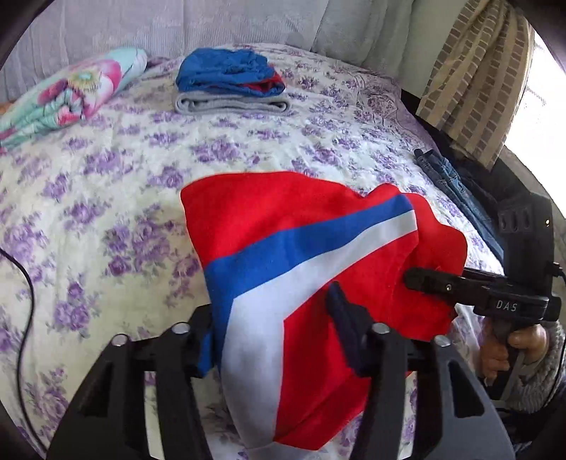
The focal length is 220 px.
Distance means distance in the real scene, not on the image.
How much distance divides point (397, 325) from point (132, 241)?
215 millimetres

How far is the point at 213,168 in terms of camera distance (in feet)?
0.76

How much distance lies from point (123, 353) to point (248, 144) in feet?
0.93

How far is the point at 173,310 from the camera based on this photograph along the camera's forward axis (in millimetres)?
124

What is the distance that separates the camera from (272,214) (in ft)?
0.44

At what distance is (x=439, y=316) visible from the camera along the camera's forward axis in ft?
0.42

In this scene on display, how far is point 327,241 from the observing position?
0.13m

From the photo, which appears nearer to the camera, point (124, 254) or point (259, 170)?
point (124, 254)

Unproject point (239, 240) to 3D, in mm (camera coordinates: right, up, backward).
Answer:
(-23, -4, -120)

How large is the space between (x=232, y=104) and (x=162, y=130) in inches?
5.95

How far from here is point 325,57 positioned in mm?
603

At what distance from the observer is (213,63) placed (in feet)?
1.07

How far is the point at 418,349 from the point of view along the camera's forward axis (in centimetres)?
6.5

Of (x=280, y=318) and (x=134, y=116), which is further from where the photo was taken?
(x=134, y=116)

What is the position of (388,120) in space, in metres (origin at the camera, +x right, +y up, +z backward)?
(0.369, 0.382, -0.603)

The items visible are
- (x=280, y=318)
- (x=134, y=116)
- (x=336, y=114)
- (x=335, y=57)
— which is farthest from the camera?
(x=335, y=57)

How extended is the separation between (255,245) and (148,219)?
0.382 ft
